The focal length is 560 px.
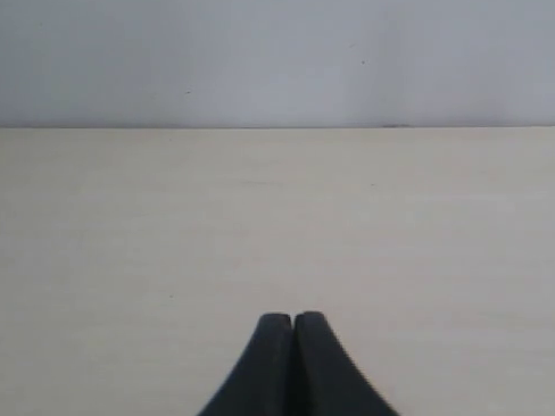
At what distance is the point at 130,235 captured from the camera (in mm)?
495

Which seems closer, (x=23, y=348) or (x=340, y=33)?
(x=23, y=348)

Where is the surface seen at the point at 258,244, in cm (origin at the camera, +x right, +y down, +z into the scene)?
(-1.6, 3.2, 48.2)

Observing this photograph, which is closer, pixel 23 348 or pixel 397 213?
pixel 23 348

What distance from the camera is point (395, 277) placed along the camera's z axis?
44.3 centimetres

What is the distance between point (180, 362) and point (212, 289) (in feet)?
0.24

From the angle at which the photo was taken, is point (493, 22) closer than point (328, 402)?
No

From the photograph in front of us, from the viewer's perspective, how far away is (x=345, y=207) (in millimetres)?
533

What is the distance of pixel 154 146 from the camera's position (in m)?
0.66

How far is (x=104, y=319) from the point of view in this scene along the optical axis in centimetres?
40.6

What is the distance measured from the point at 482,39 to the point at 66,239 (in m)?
0.49

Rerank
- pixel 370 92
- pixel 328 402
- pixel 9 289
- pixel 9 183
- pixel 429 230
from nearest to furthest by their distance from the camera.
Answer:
pixel 328 402 → pixel 9 289 → pixel 429 230 → pixel 9 183 → pixel 370 92

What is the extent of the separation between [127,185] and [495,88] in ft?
1.44

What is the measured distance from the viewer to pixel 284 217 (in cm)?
51.8

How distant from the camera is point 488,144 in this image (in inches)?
25.71

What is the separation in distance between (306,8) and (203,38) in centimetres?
12.3

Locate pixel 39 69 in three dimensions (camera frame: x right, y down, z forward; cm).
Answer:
(-28.3, -16.4, 67.3)

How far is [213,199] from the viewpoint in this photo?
550mm

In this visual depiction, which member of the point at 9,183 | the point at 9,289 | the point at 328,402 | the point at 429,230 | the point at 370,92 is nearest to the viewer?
the point at 328,402

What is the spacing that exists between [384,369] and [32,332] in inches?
9.52

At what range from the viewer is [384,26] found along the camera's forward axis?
63.1cm

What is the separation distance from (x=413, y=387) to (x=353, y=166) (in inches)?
11.75

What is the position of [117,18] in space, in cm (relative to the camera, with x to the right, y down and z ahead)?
(-18.0, -21.4, 63.7)
